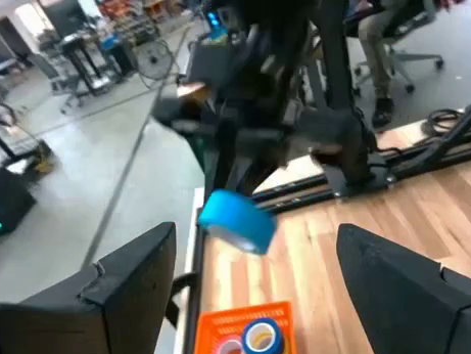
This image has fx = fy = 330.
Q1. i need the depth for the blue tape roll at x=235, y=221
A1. Close to 24.6 centimetres.

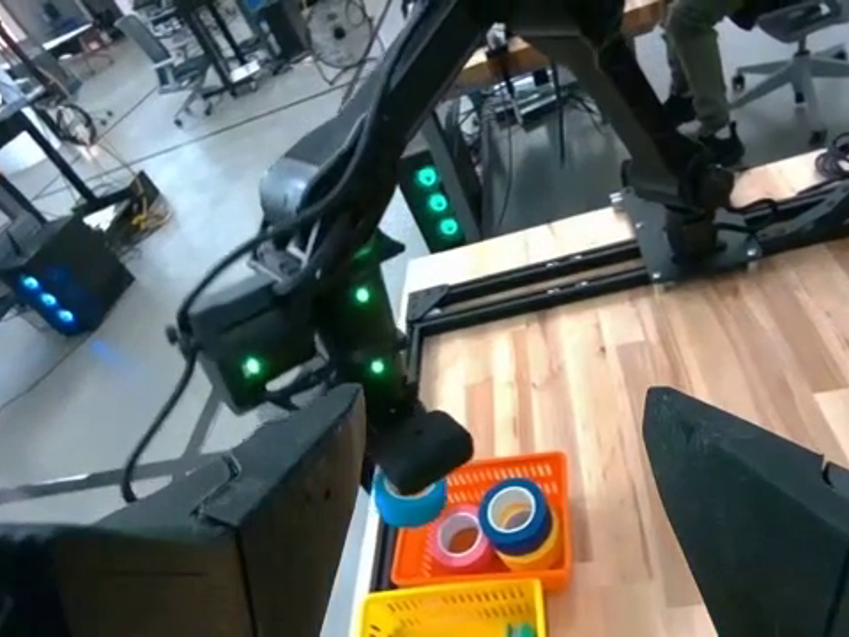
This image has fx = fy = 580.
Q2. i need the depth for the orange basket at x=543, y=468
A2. Close to 52.5 centimetres.

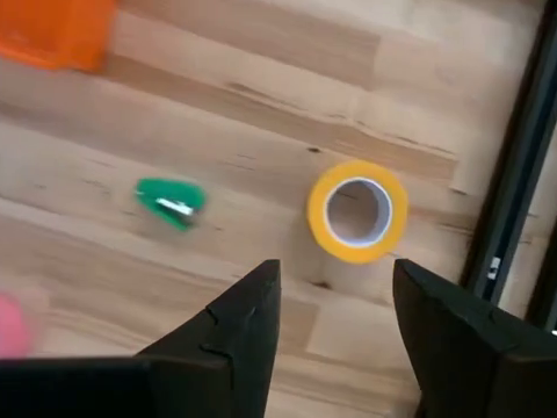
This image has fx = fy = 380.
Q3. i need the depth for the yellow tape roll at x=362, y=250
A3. Close to 23.2 centimetres.

